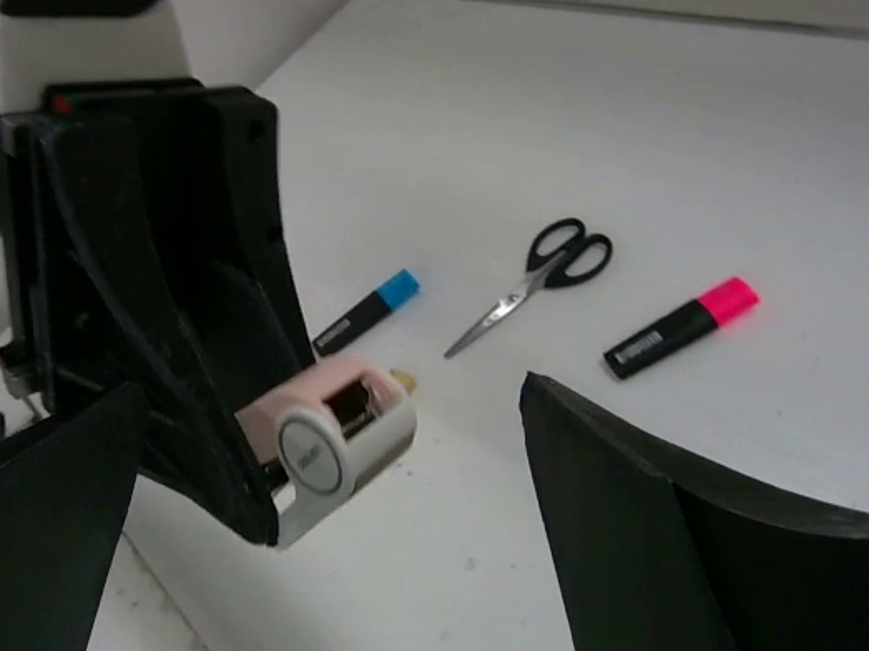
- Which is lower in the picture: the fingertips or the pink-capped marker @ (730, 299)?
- The fingertips are lower in the picture.
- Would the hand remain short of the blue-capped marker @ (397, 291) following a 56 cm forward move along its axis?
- Nope
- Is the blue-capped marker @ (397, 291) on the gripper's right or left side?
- In this image, the blue-capped marker @ (397, 291) sits on the gripper's right.
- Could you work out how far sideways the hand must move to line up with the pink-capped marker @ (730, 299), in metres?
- Compared with the fingertips, the pink-capped marker @ (730, 299) sits off to the side by 0.257 m right.
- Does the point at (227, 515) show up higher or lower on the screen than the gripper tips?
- In the camera image, the point at (227, 515) appears lower than the gripper tips.
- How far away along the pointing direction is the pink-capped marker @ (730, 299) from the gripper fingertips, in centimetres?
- The fingertips would come level with the pink-capped marker @ (730, 299) after a forward move of 20.2 cm.
